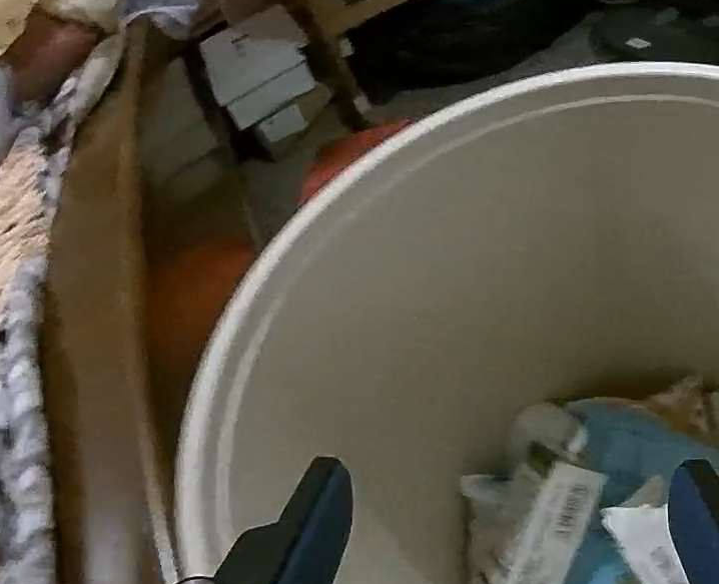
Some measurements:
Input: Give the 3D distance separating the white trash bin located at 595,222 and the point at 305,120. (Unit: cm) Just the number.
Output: 97.2
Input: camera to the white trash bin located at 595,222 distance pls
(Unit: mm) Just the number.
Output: 267
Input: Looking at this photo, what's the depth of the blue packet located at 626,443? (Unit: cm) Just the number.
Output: 30.6
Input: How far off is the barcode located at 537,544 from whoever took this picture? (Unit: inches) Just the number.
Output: 11.2
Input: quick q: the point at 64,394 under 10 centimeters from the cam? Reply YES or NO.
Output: NO
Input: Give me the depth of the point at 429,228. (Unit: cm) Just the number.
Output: 26.1
